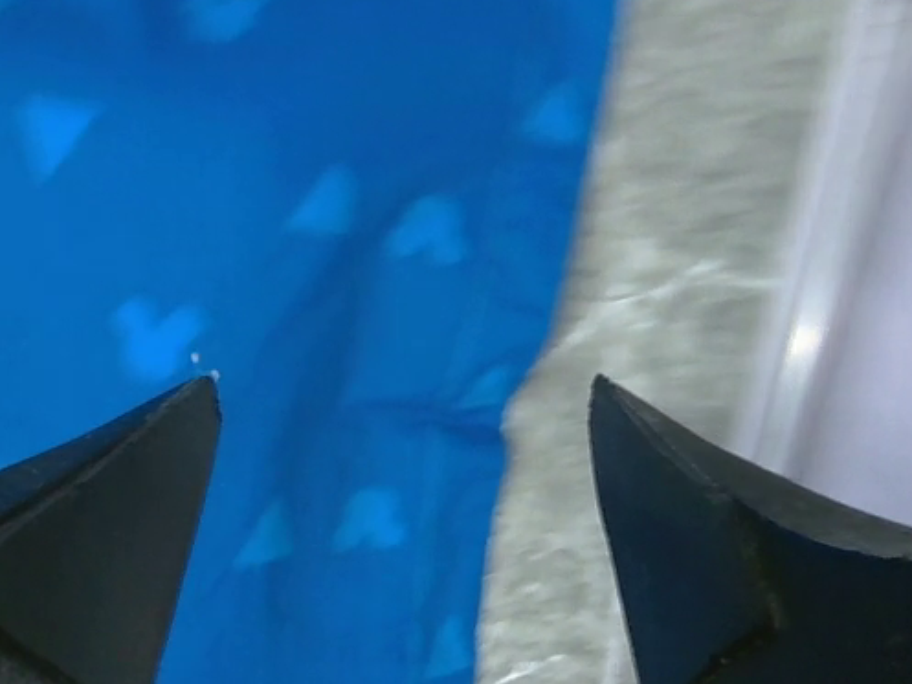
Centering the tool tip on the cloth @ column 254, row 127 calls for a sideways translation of 7cm to the left.
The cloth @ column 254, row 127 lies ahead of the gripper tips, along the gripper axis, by 18cm.
